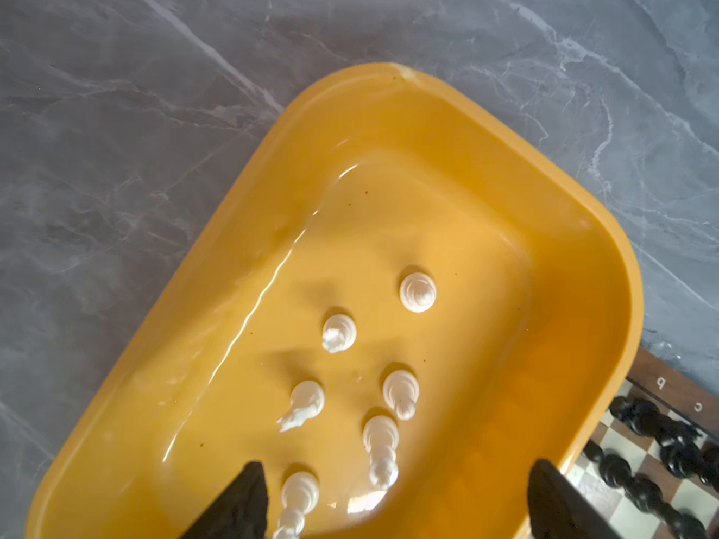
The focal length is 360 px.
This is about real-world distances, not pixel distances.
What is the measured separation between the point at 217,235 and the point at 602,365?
0.521 ft

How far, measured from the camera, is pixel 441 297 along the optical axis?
0.20 metres

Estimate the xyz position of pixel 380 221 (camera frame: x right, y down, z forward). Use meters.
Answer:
(0.012, -0.025, 0.201)

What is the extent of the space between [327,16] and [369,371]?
0.18m

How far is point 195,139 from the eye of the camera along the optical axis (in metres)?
0.21

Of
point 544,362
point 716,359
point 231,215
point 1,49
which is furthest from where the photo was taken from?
point 1,49

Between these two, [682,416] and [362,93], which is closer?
[362,93]

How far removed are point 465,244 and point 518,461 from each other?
4.06 inches

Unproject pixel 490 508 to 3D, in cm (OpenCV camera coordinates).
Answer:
(5.8, 9.8, 15.3)

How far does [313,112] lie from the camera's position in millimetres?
144

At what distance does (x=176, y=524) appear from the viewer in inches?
7.89

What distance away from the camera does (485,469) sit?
17.0 centimetres

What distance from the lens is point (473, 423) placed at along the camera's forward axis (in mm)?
193

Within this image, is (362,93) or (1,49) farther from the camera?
(1,49)

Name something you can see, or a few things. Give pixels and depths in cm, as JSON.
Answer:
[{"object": "yellow tray", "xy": [455, 101], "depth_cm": 13.8}]

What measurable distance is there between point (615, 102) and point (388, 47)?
13.5 cm

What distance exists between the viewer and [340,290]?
0.661ft

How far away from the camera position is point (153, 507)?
0.650ft
